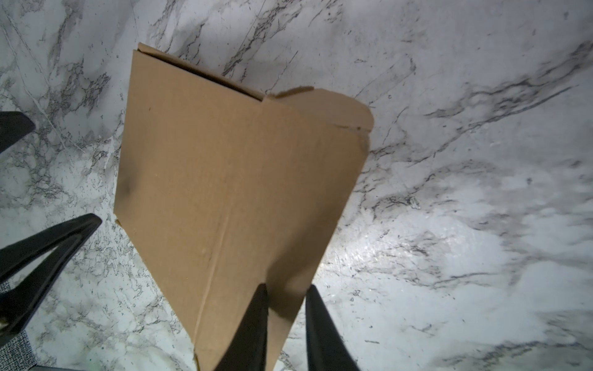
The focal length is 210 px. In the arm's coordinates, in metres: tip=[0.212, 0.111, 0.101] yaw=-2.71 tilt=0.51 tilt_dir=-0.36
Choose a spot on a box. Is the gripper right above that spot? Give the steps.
Box: at (225, 176)
Where the gripper would land: (290, 298)
Offset right in the picture: about -0.038 m
Offset up in the picture: about 0.051 m
Picture right, in the arm's axes = (cos(yaw), sin(yaw)) = (cos(-2.71), sin(-2.71)) = (-0.908, -0.418)
Picture up, in the arm's axes = (-sin(yaw), cos(yaw)) = (0.418, -0.908)
Move = offset right * picture right + offset up * picture up = -0.038 * (-0.908, -0.418) + 0.051 * (0.418, -0.908) = (0.056, -0.030) m
New position = tip + move = (0.212, 0.111) + (0.056, -0.030) = (0.268, 0.081) m
Distance to move = sqrt(0.056^2 + (-0.030)^2) = 0.064 m
Lined up (within 0.02 m)? 0.064 >= 0.02, so no
